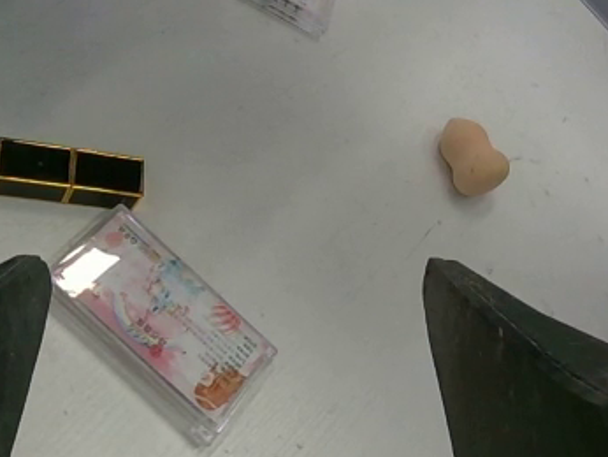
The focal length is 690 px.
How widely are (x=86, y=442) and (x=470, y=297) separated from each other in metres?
0.26

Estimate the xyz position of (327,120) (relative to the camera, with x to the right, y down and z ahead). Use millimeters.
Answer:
(16, -73, 462)

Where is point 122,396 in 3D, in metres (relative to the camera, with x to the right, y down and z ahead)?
(-0.089, 0.082, 0.336)

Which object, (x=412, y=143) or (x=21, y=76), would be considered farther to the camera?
(x=412, y=143)

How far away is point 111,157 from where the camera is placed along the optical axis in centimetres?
35.4

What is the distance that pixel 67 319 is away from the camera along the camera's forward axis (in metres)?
0.34

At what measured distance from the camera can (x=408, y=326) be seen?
0.43 m

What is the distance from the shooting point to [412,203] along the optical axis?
18.55 inches

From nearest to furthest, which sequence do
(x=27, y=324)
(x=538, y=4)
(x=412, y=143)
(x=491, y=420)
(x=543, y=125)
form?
1. (x=491, y=420)
2. (x=27, y=324)
3. (x=412, y=143)
4. (x=543, y=125)
5. (x=538, y=4)

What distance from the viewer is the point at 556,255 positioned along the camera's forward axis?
20.46 inches

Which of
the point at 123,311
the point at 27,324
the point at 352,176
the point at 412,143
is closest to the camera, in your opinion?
the point at 27,324

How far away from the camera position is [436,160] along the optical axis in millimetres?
497

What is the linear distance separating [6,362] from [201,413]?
22.2 cm

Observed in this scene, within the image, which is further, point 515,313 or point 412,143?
point 412,143

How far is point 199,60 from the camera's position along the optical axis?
1.413 ft

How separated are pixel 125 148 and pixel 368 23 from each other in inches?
8.93

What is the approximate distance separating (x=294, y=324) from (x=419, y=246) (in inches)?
4.39

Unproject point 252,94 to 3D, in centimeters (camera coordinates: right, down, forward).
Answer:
(-3.4, -8.7, 44.1)

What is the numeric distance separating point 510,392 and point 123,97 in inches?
13.32

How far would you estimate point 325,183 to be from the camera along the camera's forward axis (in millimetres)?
443

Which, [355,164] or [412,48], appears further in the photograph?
[412,48]

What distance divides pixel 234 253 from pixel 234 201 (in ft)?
0.11

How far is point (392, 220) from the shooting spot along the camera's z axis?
458 mm
